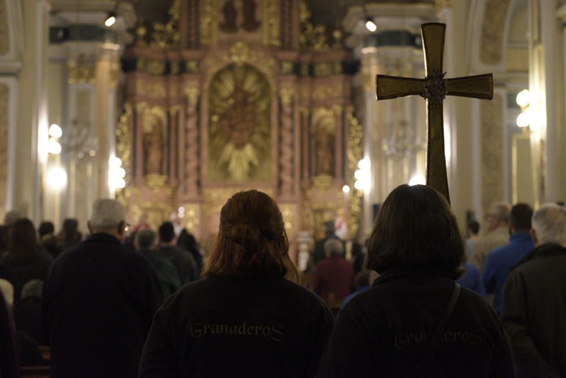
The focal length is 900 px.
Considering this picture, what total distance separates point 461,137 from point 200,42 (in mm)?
13436

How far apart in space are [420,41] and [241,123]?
6.82m

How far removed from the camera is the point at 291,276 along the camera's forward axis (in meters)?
3.27

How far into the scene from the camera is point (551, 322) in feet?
14.9

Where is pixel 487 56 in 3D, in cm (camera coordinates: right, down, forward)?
(324, -210, 1421)

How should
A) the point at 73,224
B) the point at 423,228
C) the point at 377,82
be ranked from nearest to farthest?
the point at 423,228
the point at 377,82
the point at 73,224

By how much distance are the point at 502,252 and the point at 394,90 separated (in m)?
2.41

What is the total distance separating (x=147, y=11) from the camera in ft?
86.2

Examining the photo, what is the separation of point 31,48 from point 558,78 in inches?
304

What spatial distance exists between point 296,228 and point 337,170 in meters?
2.07

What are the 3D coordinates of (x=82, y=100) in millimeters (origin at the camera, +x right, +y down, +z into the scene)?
(-4531, -2006, 20312)

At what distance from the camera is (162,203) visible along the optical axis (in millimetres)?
25609

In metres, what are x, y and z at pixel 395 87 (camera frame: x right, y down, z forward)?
(0.54, -0.48, 4.26)

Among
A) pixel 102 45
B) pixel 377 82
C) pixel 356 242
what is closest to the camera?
pixel 377 82

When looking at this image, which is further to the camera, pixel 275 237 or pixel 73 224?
pixel 73 224

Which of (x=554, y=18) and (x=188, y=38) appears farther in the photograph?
(x=188, y=38)

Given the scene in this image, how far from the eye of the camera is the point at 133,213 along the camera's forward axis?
81.5 ft

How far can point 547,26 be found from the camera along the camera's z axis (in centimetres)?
1087

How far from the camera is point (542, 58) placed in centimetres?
1098

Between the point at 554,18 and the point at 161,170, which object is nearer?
the point at 554,18

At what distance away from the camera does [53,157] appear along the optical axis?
1919 centimetres

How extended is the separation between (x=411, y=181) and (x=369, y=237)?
17.2 meters

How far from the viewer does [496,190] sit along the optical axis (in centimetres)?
1400
